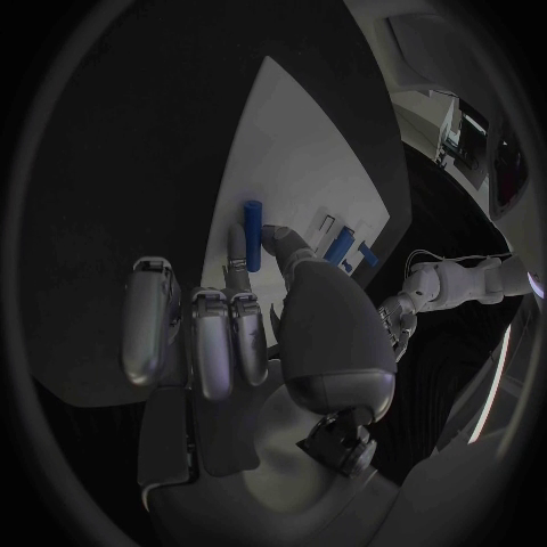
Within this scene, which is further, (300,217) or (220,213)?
(300,217)

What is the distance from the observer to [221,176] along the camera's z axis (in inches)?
3.90

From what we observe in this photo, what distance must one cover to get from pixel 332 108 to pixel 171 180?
142 mm

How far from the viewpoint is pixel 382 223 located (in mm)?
314

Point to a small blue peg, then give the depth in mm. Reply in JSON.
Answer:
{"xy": [254, 228], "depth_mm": 121}

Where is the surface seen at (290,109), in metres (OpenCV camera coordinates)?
(0.015, -0.097, 0.089)

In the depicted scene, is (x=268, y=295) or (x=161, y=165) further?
(x=268, y=295)

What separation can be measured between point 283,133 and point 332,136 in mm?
58

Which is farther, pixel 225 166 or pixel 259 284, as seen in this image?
pixel 259 284

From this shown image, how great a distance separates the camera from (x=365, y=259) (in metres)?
0.400

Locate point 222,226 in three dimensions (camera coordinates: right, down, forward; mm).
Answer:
(-39, -31, 121)

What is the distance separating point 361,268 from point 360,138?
14.51 inches

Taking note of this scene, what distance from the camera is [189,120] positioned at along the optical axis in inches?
2.64

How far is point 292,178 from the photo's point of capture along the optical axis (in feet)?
0.417

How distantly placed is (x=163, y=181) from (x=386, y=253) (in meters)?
0.723

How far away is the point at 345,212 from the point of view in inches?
7.86

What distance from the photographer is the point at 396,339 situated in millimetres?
299

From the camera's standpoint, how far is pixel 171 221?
0.099m
